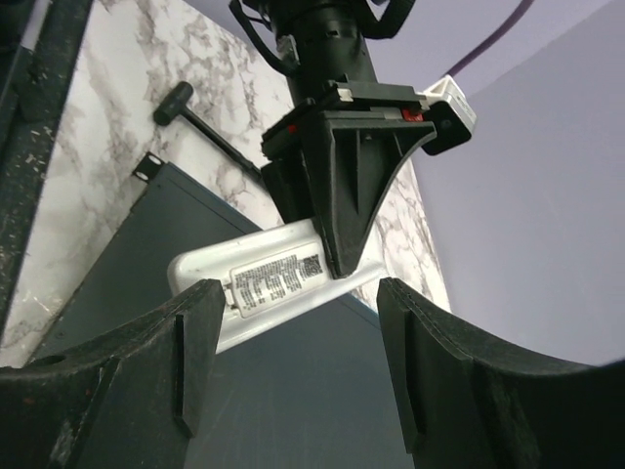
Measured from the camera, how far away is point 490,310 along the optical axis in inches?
28.83

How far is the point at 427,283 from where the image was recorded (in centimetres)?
75.1

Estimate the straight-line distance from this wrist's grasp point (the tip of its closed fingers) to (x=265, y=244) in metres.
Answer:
0.049

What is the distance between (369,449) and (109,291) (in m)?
0.313

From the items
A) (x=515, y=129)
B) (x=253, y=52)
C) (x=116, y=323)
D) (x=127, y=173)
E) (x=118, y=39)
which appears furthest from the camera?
(x=515, y=129)

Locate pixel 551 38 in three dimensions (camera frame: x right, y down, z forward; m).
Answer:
(0.474, -0.397, 0.760)

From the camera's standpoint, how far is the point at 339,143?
21.3 centimetres

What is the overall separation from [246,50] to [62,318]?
0.520 m

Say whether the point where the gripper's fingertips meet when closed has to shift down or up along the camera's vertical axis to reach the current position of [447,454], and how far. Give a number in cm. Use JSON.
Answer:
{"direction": "down", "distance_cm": 2.5}

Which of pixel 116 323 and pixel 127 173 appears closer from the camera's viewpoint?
pixel 116 323

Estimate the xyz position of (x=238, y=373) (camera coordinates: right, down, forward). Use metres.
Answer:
(-0.068, 0.122, 0.341)

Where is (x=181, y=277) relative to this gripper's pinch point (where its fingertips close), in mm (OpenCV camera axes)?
(-52, -2, 17)

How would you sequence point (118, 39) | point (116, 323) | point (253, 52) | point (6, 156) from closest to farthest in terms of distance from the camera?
point (116, 323)
point (6, 156)
point (118, 39)
point (253, 52)

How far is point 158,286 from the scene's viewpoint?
321 mm

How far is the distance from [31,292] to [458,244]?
0.740 m

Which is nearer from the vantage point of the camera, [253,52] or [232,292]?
[232,292]

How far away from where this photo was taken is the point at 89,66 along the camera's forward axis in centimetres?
40.7

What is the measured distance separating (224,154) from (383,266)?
0.325 meters

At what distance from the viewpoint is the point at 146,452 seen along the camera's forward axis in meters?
0.083

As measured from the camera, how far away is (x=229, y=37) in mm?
610

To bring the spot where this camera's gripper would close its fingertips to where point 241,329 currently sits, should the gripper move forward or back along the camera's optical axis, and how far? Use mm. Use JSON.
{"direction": "forward", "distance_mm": 29}

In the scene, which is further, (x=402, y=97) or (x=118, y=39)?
(x=118, y=39)

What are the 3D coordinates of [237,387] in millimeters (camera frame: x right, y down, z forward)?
(-68, 132, 335)

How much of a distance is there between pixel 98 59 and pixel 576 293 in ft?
2.520

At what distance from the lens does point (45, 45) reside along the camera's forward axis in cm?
39.1

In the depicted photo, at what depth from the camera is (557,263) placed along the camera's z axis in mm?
667

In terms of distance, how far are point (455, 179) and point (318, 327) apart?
0.575m
